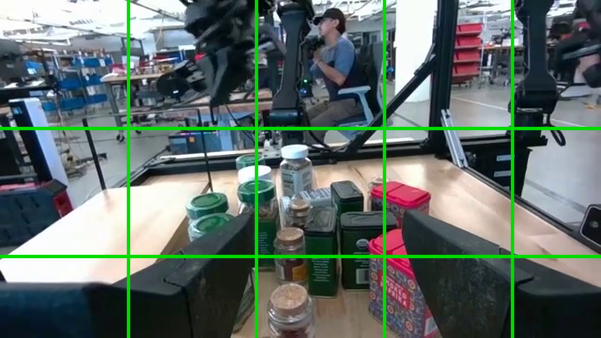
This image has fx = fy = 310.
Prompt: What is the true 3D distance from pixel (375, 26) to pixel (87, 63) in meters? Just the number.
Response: 3.71

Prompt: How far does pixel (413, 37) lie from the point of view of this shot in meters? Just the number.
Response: 3.85

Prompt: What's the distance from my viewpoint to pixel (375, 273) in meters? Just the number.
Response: 0.29

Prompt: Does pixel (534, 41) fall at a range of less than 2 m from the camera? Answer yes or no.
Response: Yes.

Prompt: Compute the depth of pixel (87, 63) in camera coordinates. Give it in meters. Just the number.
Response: 3.74

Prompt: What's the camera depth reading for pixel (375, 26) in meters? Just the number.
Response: 4.01

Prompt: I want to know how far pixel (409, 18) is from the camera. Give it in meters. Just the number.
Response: 3.80

